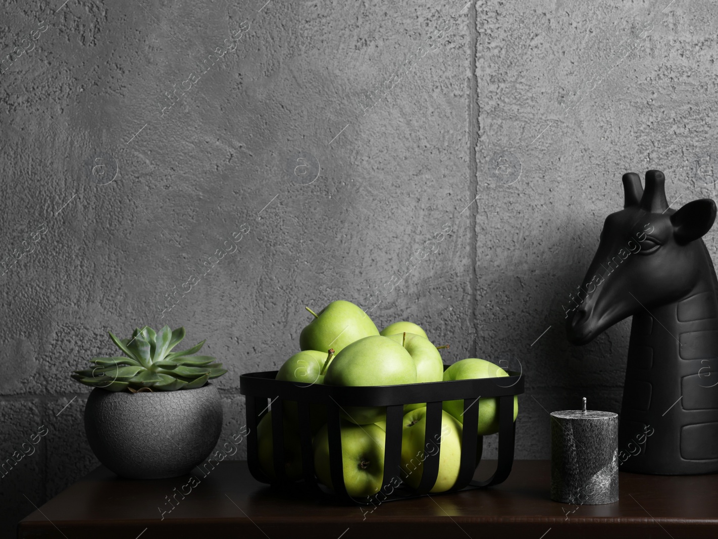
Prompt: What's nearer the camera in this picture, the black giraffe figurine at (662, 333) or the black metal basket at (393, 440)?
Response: The black metal basket.

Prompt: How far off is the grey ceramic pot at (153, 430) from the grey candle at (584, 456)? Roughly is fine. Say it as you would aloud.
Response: Fifteen inches.

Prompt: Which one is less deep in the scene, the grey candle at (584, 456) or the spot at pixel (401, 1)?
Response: The grey candle at (584, 456).

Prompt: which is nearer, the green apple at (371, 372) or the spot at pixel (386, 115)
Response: The green apple at (371, 372).

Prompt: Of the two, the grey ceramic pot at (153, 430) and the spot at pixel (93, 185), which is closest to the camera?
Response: The grey ceramic pot at (153, 430).

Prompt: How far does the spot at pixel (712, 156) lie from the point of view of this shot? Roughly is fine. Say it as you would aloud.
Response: Forty-five inches.

